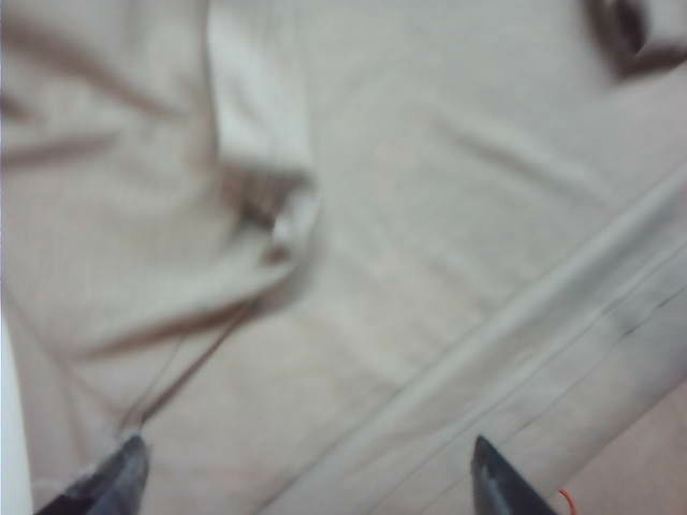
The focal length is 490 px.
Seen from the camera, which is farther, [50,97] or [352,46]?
[352,46]

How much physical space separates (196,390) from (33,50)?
153mm

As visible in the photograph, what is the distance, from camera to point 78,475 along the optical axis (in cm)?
19.5

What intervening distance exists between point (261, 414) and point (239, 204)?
94 millimetres

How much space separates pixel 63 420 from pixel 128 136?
0.118 m

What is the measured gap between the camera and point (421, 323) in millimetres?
246

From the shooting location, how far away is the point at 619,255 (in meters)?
0.286

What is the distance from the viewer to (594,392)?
10.72 inches

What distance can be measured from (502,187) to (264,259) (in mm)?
136

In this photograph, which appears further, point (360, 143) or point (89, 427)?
point (360, 143)

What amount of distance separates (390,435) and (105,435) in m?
0.125

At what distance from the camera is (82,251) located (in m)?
0.200

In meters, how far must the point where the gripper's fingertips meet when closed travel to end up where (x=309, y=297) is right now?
0.136

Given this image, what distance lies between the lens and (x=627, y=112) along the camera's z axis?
0.979 ft

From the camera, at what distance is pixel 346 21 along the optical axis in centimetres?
24.3

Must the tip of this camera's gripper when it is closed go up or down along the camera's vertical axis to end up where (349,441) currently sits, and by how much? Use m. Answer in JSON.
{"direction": "down", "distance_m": 0.048}

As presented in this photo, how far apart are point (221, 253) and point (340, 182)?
0.217ft

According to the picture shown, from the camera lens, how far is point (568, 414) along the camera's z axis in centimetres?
26.7

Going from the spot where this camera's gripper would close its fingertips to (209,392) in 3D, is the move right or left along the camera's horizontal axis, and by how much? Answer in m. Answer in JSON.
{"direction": "left", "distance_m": 0.053}

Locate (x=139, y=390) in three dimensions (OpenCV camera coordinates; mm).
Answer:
(-89, 55, 204)

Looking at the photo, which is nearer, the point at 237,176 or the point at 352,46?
the point at 237,176

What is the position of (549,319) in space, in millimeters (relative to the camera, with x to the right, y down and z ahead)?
(108, 33, 269)

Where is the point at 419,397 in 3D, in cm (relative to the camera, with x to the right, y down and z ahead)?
(3.3, 6.9, 24.3)

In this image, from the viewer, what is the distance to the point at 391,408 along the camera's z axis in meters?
0.238

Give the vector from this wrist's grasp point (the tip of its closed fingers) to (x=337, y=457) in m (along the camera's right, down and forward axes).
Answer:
(0.002, 0.055, 0.133)
